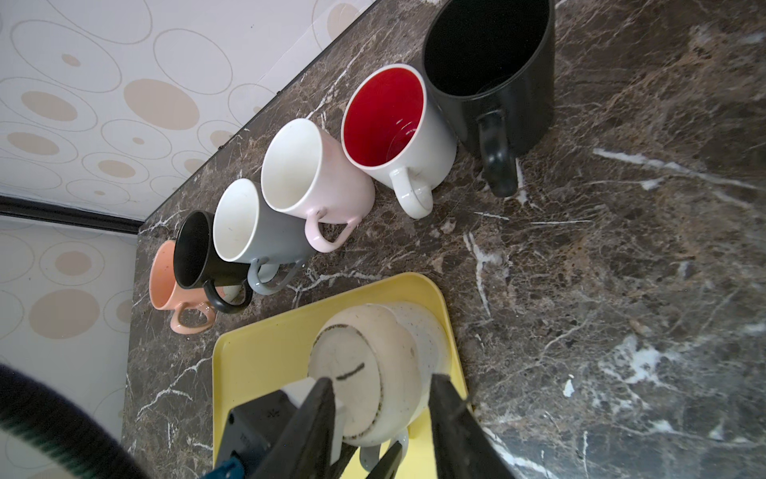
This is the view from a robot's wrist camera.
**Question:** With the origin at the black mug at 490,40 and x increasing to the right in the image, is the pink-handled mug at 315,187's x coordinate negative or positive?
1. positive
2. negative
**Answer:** 2.

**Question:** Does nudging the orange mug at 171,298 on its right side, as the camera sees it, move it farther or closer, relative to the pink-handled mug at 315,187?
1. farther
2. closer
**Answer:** 1.

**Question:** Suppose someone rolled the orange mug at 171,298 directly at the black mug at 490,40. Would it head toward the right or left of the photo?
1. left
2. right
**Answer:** 2.

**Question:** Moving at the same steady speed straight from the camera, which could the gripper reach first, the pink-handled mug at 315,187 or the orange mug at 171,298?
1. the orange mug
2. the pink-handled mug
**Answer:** 2.

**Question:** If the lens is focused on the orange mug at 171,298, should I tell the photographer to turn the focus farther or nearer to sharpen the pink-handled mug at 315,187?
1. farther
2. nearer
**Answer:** 2.

